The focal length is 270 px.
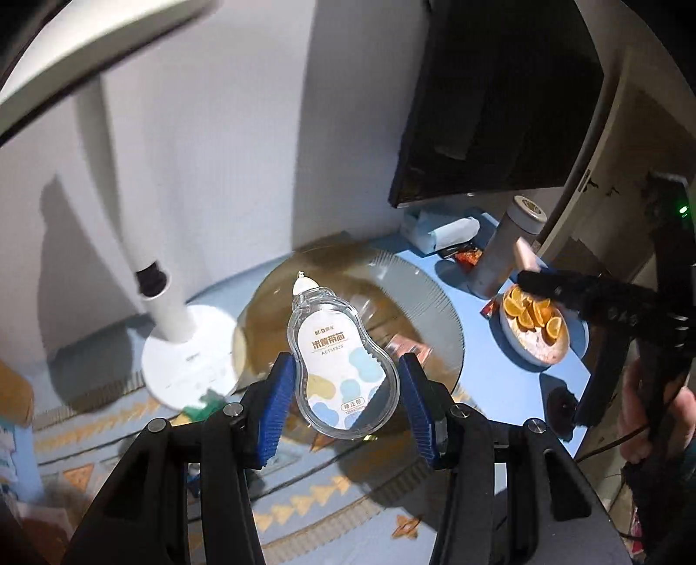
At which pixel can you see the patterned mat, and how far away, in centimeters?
(303, 500), 22.7 centimeters

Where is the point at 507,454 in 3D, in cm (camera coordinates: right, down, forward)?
(4.9, 5.0, 5.8)

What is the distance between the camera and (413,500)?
23.6cm

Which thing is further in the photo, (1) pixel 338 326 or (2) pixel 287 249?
(2) pixel 287 249

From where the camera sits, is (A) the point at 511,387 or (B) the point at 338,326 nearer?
(B) the point at 338,326

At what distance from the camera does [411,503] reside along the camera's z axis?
234mm

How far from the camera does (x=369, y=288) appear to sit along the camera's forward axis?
43.4 centimetres

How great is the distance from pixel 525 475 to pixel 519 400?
0.389 meters

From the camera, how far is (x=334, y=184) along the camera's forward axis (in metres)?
0.377

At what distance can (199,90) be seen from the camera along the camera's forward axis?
0.181 metres

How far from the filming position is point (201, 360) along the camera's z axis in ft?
0.986

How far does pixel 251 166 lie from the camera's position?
11.22 inches

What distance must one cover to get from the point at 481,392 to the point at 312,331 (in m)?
0.340

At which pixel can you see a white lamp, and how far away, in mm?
(175, 343), 304 mm

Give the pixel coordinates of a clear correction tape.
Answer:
(341, 365)

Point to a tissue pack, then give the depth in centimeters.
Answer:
(438, 227), 48.4 centimeters

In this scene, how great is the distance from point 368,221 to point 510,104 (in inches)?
13.26

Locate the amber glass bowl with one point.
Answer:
[431,300]

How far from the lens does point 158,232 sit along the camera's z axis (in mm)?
267

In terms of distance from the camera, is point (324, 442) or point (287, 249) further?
point (287, 249)

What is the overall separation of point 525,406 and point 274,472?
37.9cm

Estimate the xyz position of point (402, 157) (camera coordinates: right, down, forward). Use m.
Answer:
(0.068, -0.155, 0.281)
